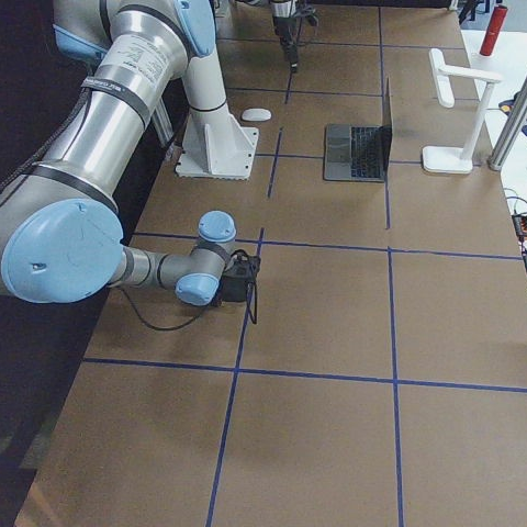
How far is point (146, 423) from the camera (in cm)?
95.2
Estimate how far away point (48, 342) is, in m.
1.047
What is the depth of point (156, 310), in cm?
112.0
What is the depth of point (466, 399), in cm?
98.4
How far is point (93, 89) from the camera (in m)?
0.516
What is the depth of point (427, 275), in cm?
119.0
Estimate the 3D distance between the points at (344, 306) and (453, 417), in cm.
38.4
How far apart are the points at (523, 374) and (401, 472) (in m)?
0.398
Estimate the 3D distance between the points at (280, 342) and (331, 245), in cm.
34.7
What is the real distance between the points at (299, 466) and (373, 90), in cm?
145.2
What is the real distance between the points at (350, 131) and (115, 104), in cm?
114.1
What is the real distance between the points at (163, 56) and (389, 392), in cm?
84.2
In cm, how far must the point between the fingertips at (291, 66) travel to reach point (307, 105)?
27.3
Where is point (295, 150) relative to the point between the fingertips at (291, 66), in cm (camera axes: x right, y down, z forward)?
1.0, 26.1, 11.1
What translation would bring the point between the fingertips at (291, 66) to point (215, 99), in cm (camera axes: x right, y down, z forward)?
-22.7, 16.7, -13.8
